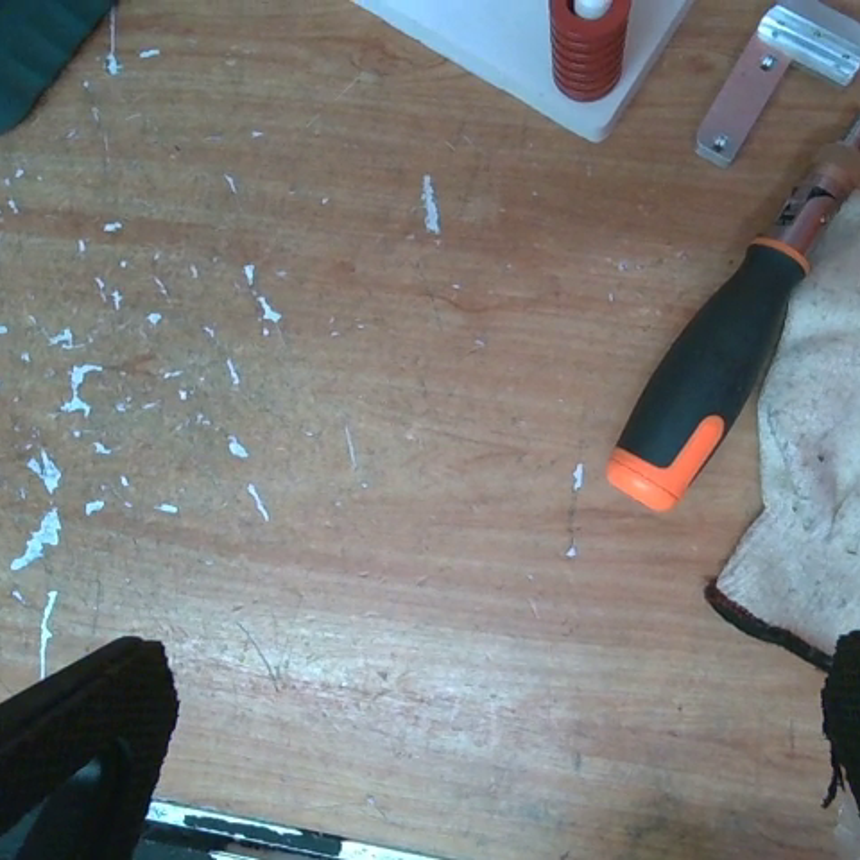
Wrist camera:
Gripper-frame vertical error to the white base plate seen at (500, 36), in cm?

For the arm to point straight at the white base plate seen at (500, 36), its up/down shift in the tool frame is 9 cm up.

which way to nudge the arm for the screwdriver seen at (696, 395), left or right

Easy: right.

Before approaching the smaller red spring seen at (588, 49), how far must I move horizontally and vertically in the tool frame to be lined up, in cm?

Shift 3 cm to the right and 8 cm up.

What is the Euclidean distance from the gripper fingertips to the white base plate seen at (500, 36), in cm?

It measures 29 cm.

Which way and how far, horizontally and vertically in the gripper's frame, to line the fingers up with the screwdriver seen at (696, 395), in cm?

The alignment correction needed for the screwdriver seen at (696, 395) in the gripper's own frame is 8 cm to the right and 4 cm down.

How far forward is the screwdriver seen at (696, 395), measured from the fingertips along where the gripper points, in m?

Still 0.18 m.

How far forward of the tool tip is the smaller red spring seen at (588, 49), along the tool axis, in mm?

Close to 222 mm.

